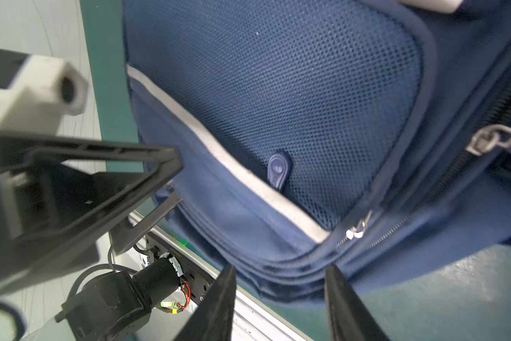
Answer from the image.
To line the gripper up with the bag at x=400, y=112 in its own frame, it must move 6 cm up.
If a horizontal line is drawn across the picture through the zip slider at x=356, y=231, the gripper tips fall below it.
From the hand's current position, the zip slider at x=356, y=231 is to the right.
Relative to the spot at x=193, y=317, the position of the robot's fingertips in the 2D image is higher.
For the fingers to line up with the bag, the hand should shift 5 cm to the right.
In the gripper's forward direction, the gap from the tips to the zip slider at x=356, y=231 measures 2 cm.
